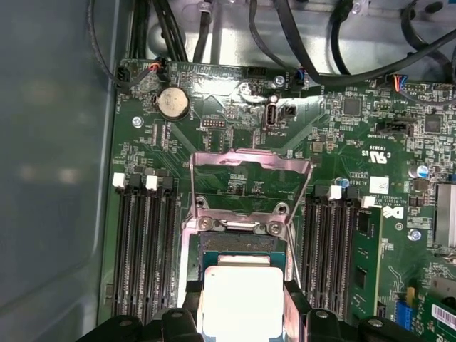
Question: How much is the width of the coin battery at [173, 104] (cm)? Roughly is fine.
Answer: 2 cm.

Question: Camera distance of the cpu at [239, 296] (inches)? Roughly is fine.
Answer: 6 in.

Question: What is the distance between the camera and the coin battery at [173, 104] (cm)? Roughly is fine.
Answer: 19 cm.

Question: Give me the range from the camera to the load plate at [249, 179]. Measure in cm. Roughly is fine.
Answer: 19 cm.

